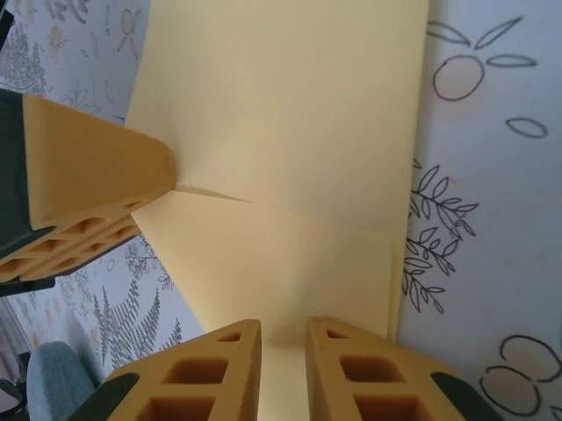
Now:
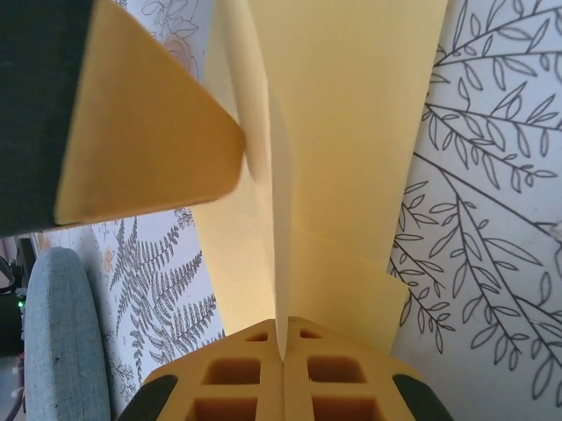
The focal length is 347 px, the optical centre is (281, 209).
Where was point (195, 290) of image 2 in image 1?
[162, 330]
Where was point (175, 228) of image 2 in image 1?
[133, 282]
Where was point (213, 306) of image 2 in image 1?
[179, 337]
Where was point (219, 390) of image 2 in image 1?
on the gripper
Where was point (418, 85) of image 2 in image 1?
[244, 92]
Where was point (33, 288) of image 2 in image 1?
[30, 390]
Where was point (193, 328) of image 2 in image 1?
hidden
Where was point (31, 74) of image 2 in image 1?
out of view
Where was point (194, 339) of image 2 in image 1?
hidden
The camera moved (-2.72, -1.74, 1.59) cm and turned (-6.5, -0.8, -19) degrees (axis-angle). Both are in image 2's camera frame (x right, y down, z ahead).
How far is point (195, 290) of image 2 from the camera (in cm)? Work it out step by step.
Same point in image 1: (162, 330)
Lens distortion: small
With the camera's turn undone = (162, 330) rotated by (6.5, 0.8, 19) degrees = (145, 245)
Disparity in x = 145 - 195 = -50 px
Pixels from centre = 145 - 281 = -136 px
Depth = (focal length * move right - pixels from centre * move ahead) / disparity = (347 * (-2.72) - (-136) * 1.59) / (-50) = (-943.84 - (-216.24)) / (-50) = -727.6 / (-50) = 14.6 cm
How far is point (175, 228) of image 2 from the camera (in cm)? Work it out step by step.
Same point in image 1: (133, 282)
Lens distortion: small
With the camera's turn undone = (133, 282) rotated by (6.5, 0.8, 19) degrees = (131, 192)
Disparity in x = 131 - 175 = -44 px
Pixels from centre = 131 - 281 = -150 px
Depth = (focal length * move right - pixels from centre * move ahead) / disparity = (347 * (-2.72) - (-150) * 1.59) / (-44) = (-943.84 - (-238.5)) / (-44) = -705.34 / (-44) = 16.0 cm
